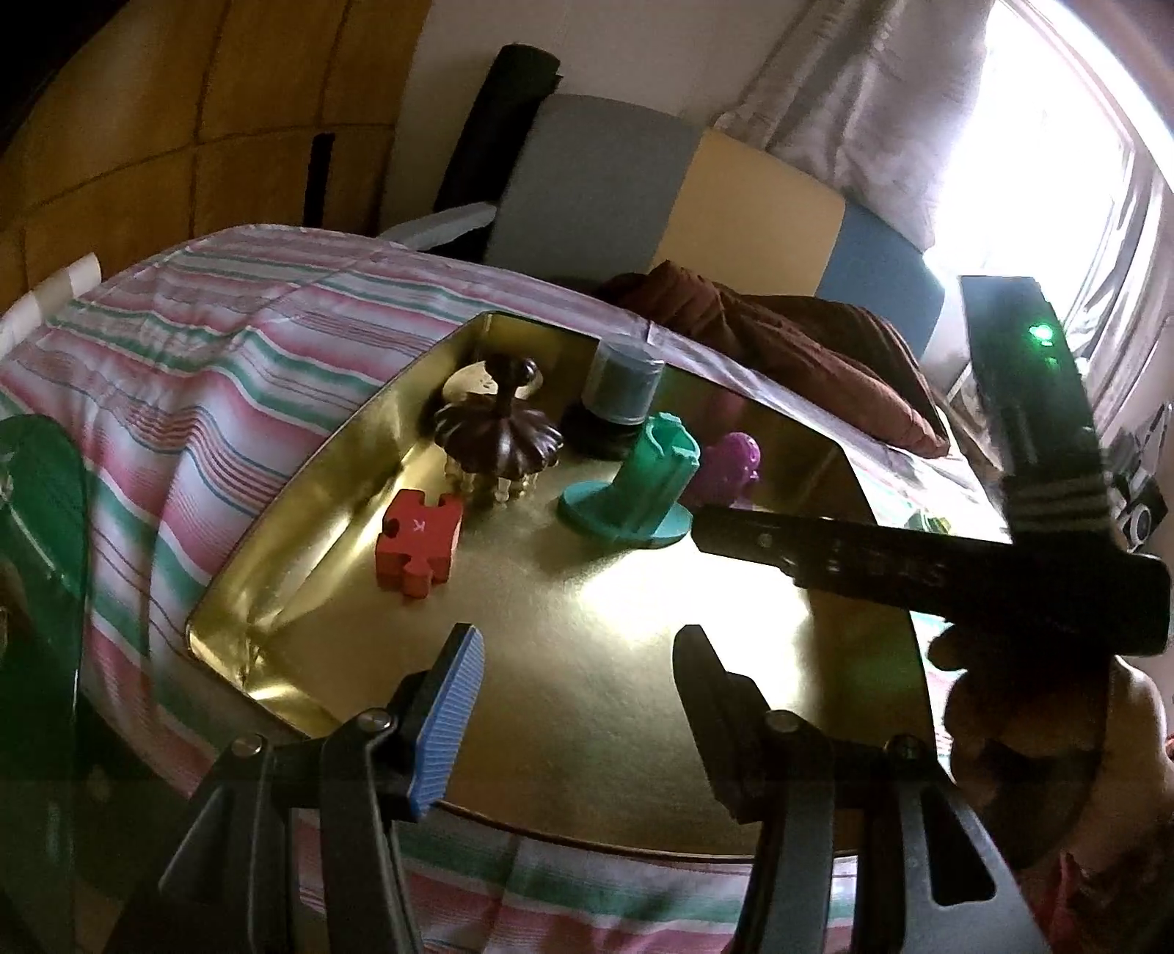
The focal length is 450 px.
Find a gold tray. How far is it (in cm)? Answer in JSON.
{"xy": [577, 746], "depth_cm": 15.9}
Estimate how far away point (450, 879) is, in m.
0.11
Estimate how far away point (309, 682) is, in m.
0.14
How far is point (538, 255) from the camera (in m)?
0.92
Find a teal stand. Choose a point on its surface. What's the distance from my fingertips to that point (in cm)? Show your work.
Where the fingertips would meet: pixel (577, 629), depth ≈ 13.1 cm
Teal stand: pixel (637, 511), depth ≈ 22.2 cm
Forward = object depth − fingertip depth = 22.2 − 13.1 = 9.1 cm
Right of the fingertips ≈ 3.0 cm
Down from the fingertips ≈ -3.5 cm
Total distance = √(forward² + right² + down²) = √(9.1² + 3.0² + (-3.5)²) = 10.2 cm
